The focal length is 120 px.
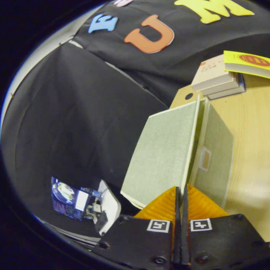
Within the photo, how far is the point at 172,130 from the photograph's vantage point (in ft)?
0.731

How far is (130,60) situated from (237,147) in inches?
36.77

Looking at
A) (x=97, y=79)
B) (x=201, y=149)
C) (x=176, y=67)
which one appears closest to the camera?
(x=201, y=149)

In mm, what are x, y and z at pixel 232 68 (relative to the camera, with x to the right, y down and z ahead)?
(287, -265, 242)

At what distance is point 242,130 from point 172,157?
25.6 centimetres

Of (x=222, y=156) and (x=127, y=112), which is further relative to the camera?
(x=127, y=112)

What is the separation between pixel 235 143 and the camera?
0.818ft

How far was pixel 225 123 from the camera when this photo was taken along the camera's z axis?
31.9cm

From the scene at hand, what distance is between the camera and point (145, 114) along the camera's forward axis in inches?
39.63

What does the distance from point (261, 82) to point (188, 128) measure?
44.4 cm

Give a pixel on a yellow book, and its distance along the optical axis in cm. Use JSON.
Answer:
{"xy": [255, 65], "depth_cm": 17.2}

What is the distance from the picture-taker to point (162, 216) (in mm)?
81

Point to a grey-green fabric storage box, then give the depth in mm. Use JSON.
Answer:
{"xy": [215, 150], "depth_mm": 190}

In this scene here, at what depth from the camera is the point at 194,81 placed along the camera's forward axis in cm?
40.7

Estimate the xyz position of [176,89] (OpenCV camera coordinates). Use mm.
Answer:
(297, -401, 834)

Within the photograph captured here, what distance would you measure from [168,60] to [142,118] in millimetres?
566

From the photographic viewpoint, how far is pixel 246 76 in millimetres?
308

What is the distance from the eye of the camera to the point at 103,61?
2.705ft

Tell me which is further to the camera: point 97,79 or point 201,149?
point 97,79
